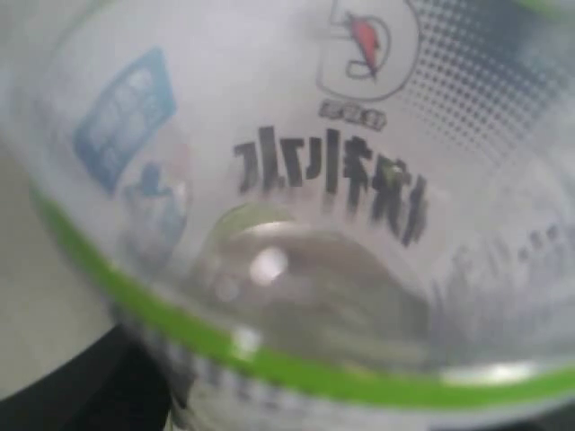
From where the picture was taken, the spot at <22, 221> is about 183 millimeters away.
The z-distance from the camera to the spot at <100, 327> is 165 millimeters.
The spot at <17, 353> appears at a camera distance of 157 millimeters.
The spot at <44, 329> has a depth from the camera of 163 millimeters.
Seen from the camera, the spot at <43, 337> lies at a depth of 161 millimeters.
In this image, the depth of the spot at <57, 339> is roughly 161 millimeters.
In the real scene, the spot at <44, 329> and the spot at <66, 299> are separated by 12 millimeters, point to point.
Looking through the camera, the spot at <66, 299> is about 169 millimeters away.
